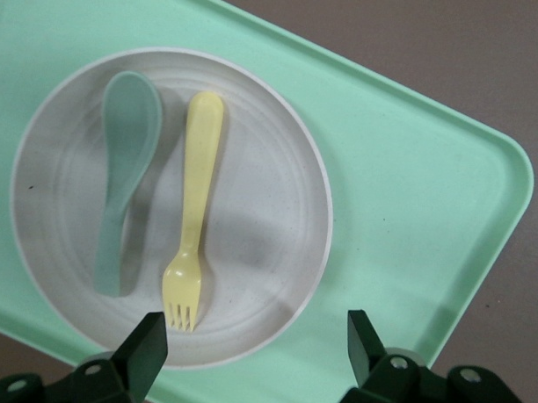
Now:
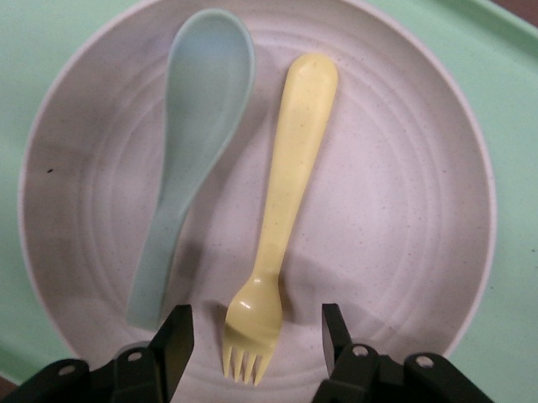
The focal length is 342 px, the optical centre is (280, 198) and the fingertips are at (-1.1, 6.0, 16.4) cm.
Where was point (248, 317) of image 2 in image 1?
[179, 282]
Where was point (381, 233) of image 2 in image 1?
[270, 214]
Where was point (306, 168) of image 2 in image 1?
[207, 172]
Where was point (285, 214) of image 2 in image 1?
[196, 206]
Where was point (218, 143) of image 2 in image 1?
[144, 160]
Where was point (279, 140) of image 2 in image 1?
[187, 153]
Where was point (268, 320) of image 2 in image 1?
[194, 282]
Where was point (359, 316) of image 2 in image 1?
[262, 275]
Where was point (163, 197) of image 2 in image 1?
[109, 200]
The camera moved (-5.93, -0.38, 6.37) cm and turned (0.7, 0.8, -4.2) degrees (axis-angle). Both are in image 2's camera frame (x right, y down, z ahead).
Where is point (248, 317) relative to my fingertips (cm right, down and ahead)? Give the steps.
Match in image 1: (179, 282)
Lens distortion: small
With the camera's turn undone = (179, 282) rotated by (-0.7, -0.8, 4.2) degrees = (167, 279)
Shift in x = 167 − 248 = -81 px
Pixels from centre = 167 − 280 = -113 px
Depth = (focal length × move right − pixels from centre × move ahead) ÷ shift = (342 × (-5.93) − (-113) × 6.37) ÷ (-81) = (-2028.06 − (-719.81)) ÷ (-81) = -1308.25 ÷ (-81) = 16.2 cm
Right of the camera = (x − centre x) × depth ÷ focal length = (248 − 280) × 16.2 ÷ 342 = -1.5 cm
Down from the camera = (y − centre y) × depth ÷ focal length = (317 − 198) × 16.2 ÷ 342 = 5.6 cm
Offset = (right, down, depth) − fingertips = (-1.5, 5.6, 16.2) − (-1.1, 6.0, 16.4) = (-0.4, -0.4, -0.2) cm
Would the fingertips close on that exact spot? yes
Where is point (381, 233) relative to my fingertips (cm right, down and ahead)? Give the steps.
Match in image 1: (270, 214)
Lens distortion: small
With the camera's turn undone = (270, 214) rotated by (-0.7, -0.8, 4.2) degrees = (264, 217)
Shift in x = 264 − 381 = -117 px
Pixels from centre = 264 − 280 = -16 px
Depth = (focal length × move right − pixels from centre × move ahead) ÷ shift = (342 × (-5.93) − (-16) × 6.37) ÷ (-117) = (-2028.06 − (-101.92)) ÷ (-117) = -1926.14 ÷ (-117) = 16.5 cm
Right of the camera = (x − centre x) × depth ÷ focal length = (381 − 280) × 16.5 ÷ 342 = 4.9 cm
Down from the camera = (y − centre y) × depth ÷ focal length = (233 − 198) × 16.5 ÷ 342 = 1.7 cm
Offset = (right, down, depth) − fingertips = (4.9, 1.7, 16.5) − (-1.1, 6.0, 16.4) = (6.0, -4.3, 0.1) cm
Would the fingertips close on that exact spot? no
